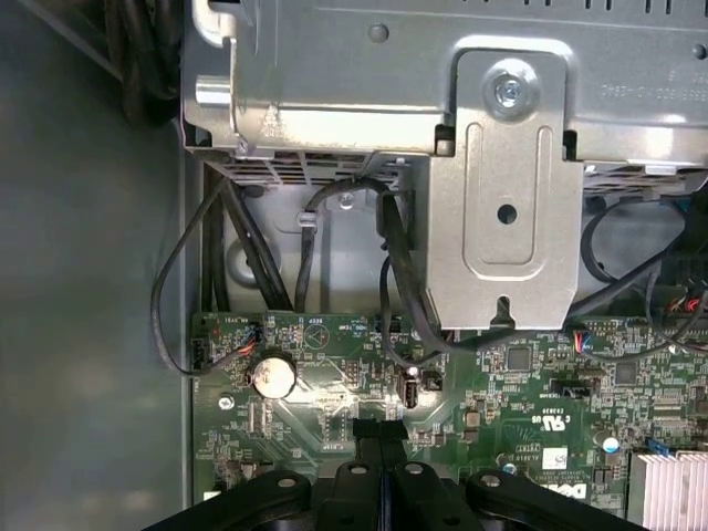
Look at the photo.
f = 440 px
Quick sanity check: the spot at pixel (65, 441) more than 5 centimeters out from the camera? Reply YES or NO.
YES

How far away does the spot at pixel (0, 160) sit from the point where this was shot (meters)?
0.089

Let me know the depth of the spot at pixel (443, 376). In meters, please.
0.223

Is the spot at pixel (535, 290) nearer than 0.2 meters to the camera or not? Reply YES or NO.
YES

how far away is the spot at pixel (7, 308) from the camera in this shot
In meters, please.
0.091

